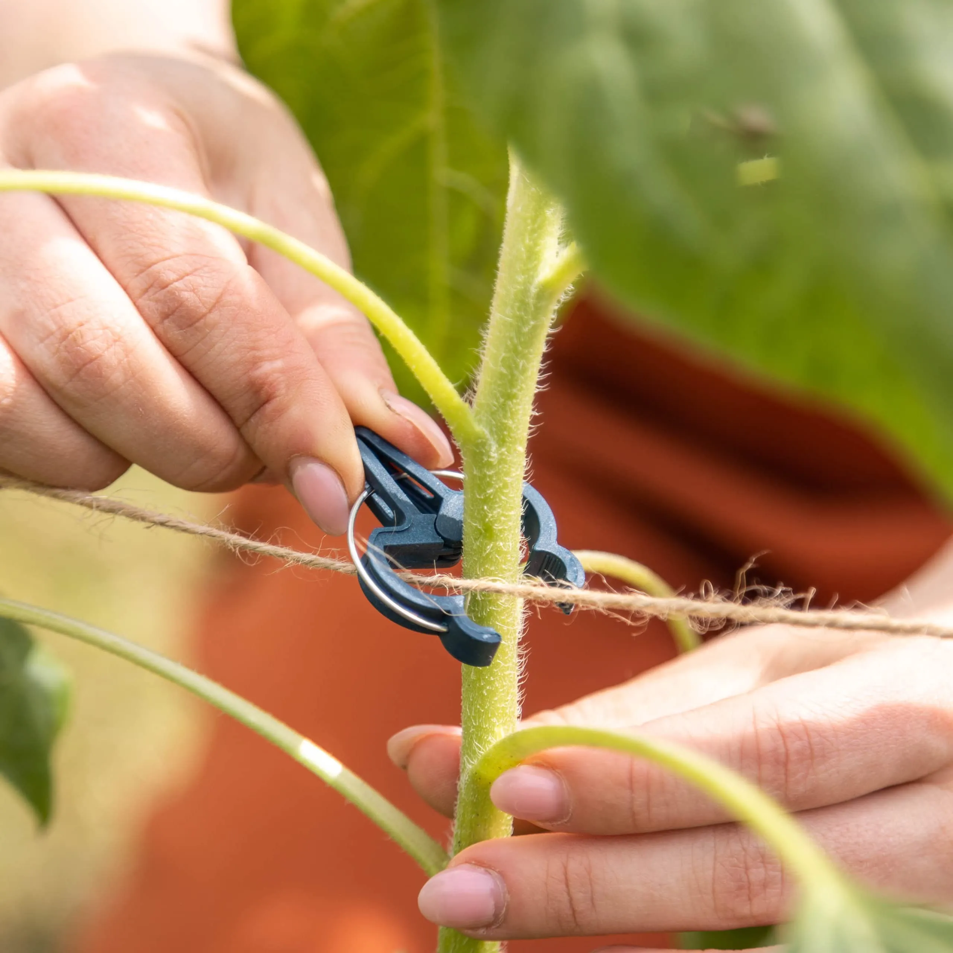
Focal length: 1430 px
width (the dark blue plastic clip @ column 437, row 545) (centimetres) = 3
